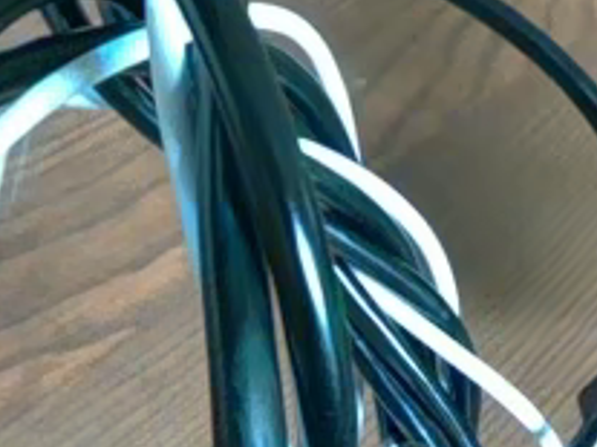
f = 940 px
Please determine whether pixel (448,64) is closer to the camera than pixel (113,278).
No

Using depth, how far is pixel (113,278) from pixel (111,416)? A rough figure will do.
Approximately 6 cm

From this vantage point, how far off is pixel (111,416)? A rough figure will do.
Approximately 36 cm

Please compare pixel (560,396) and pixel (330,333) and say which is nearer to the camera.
Pixel (330,333)

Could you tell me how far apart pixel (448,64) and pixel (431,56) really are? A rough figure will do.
Approximately 1 cm

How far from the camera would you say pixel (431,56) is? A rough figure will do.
Approximately 51 cm

